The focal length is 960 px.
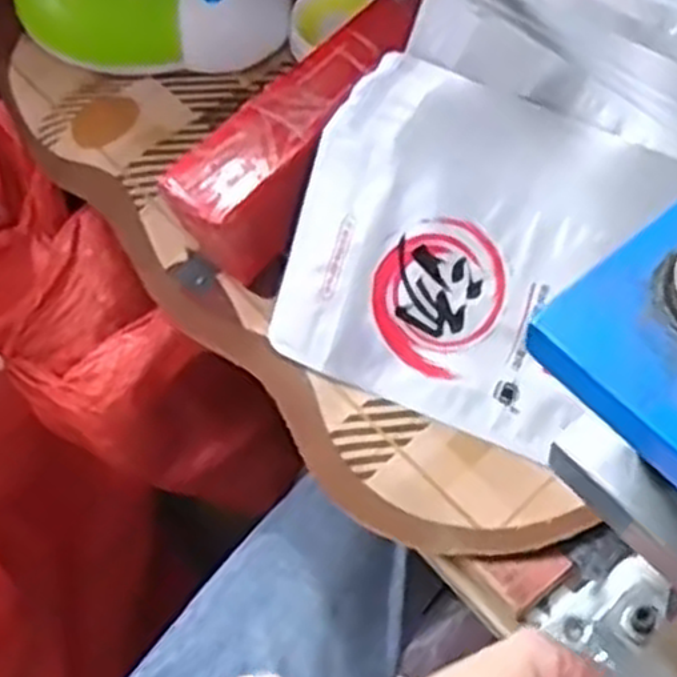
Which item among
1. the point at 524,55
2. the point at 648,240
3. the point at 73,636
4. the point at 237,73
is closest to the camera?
the point at 648,240

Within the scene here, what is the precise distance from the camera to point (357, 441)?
1.570ft

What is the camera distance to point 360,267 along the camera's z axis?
1.585ft

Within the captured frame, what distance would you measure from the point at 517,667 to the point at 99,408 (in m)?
0.33

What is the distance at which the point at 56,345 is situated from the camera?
0.63m

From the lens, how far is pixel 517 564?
0.44 meters

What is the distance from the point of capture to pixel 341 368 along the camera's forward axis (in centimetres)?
49.1

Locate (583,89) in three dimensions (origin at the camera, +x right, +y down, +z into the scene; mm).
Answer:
(120, -121, 466)

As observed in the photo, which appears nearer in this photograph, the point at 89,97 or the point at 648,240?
the point at 648,240

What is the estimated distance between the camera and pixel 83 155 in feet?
1.99

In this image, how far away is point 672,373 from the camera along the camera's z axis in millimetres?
220

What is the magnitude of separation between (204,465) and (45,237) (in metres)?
0.19

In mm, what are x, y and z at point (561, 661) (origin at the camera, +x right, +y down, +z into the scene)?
(82, 118, 340)

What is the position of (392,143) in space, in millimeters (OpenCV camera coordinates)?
(27, -94, 472)

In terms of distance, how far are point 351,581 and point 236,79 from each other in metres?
0.32

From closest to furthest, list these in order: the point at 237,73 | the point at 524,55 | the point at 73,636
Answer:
the point at 524,55 → the point at 237,73 → the point at 73,636

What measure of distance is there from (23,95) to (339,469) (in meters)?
0.33

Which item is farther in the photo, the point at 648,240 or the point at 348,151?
the point at 348,151

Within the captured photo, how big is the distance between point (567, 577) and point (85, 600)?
0.46m

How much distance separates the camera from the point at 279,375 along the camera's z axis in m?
0.50

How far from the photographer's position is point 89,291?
63.6 cm

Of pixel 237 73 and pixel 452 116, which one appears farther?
pixel 237 73

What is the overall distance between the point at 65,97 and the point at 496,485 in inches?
14.63
